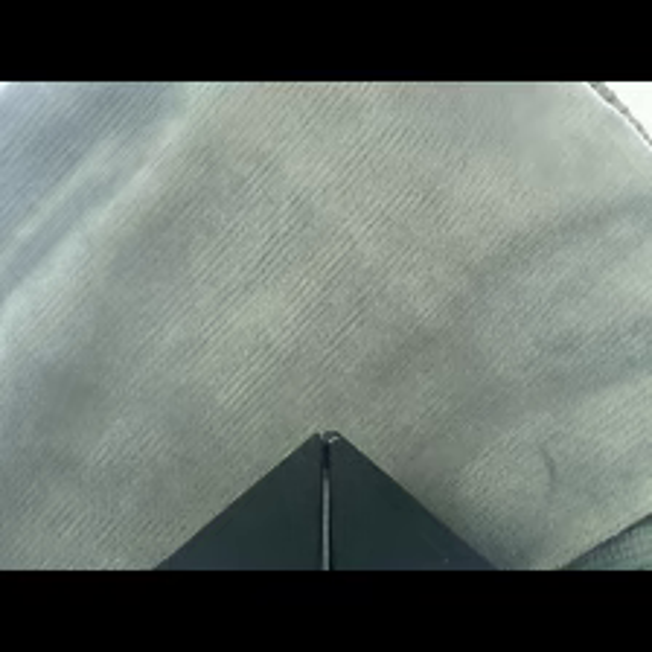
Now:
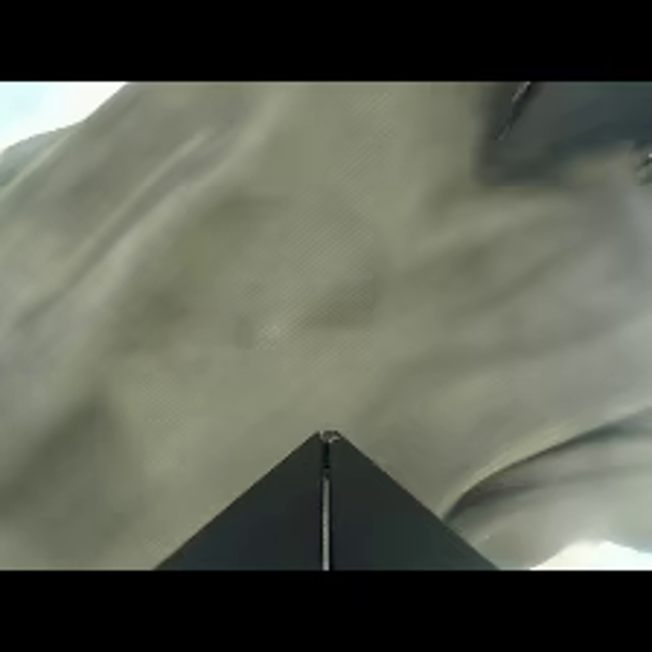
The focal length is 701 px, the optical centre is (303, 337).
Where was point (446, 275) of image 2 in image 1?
out of view
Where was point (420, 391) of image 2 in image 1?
out of view
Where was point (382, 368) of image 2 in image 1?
out of view
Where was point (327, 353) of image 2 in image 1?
out of view
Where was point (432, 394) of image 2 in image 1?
out of view
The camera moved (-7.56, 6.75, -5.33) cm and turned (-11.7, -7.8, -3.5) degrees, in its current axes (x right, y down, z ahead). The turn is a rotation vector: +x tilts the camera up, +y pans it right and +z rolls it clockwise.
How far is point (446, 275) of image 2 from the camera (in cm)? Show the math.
In image 1: out of view, so can't triangulate
Depth ≈ 21.6 cm
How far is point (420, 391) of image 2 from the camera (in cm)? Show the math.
In image 1: out of view, so can't triangulate
Depth ≈ 21.2 cm
